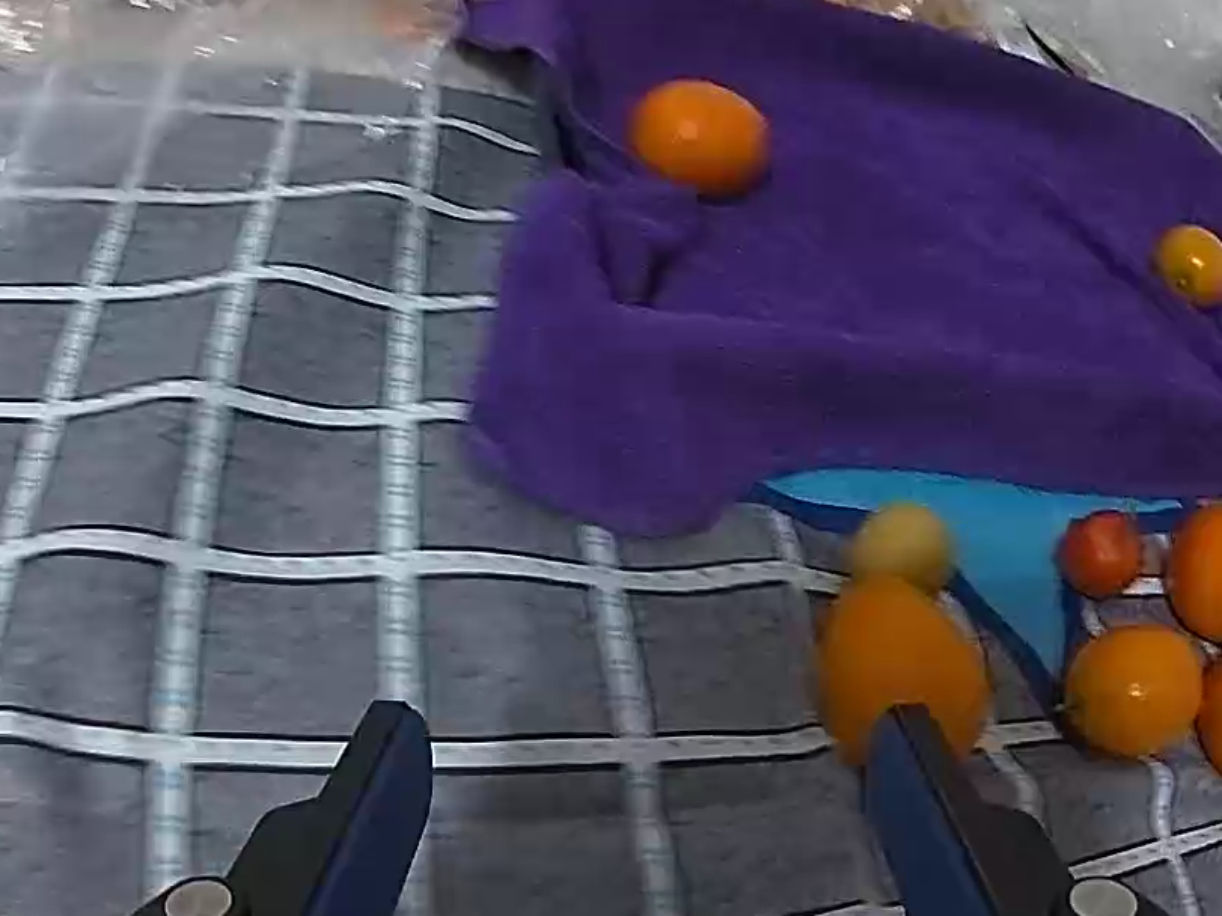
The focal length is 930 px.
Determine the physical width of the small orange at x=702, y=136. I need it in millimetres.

43 millimetres

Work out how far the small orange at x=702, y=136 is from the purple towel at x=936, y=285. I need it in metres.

0.087 metres

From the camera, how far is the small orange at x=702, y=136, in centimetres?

25.7 centimetres

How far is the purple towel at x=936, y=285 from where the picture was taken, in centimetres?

27.9 centimetres

